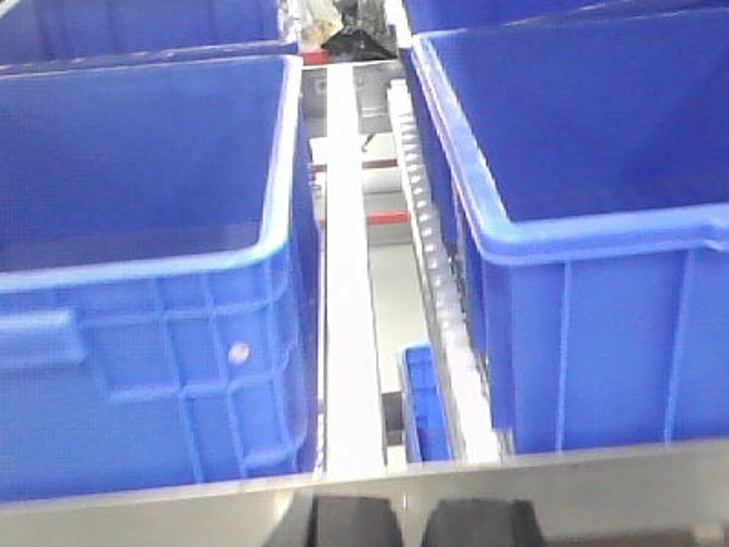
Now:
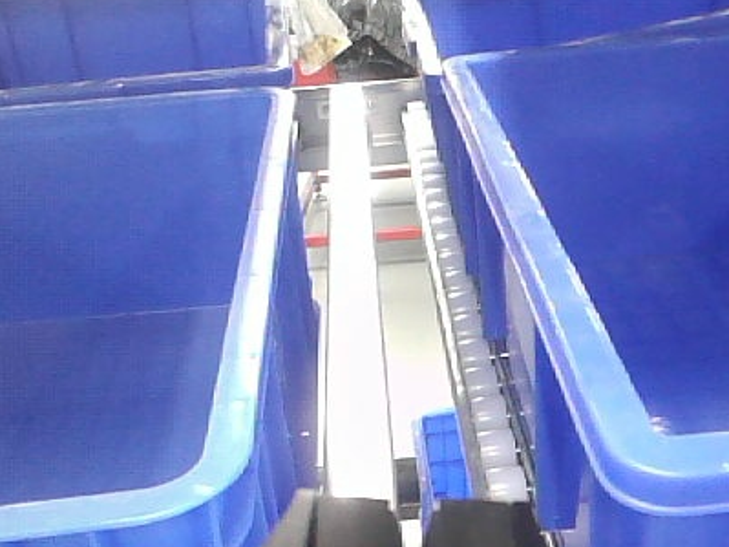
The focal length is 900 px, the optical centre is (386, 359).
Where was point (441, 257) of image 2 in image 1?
[414, 194]
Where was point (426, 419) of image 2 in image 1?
[408, 351]
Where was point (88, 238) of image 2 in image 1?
[146, 170]
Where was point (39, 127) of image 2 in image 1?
[113, 84]
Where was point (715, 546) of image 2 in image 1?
[546, 295]
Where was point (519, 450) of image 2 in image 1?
[464, 315]
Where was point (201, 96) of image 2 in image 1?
[233, 61]
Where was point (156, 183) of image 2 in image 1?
[198, 128]
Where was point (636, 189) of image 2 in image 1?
[561, 135]
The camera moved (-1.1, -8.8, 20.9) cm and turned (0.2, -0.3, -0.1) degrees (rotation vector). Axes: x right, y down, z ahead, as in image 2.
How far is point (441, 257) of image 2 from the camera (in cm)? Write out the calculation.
In image 1: (414, 194)
Lens distortion: small
With the camera's turn undone = (414, 194) rotated by (-0.2, 0.3, 0.1) degrees = (419, 197)
Shift in y = 197 - 257 = -60 px
Pixels from centre = 197 - 359 = -162 px
Depth = (focal length × move down - pixels from centre × move ahead) / shift = (900 × (-8.8) - (-162) × 20.9) / (-60) = (-7920 - (-3385.8)) / (-60) = -4534.2 / (-60) = 75.6 cm
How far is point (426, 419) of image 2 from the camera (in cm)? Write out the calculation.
In image 1: (408, 351)
Lens distortion: small
With the camera's turn undone = (408, 351) rotated by (-0.2, 0.3, 0.1) degrees = (413, 354)
Shift in y = 354 - 419 = -65 px
Pixels from centre = 354 - 359 = -5 px
Depth = (focal length × move down - pixels from centre × move ahead) / shift = (900 × (-8.8) - (-5) × 20.9) / (-65) = (-7920 - (-104.5)) / (-65) = -7815.5 / (-65) = 120.2 cm
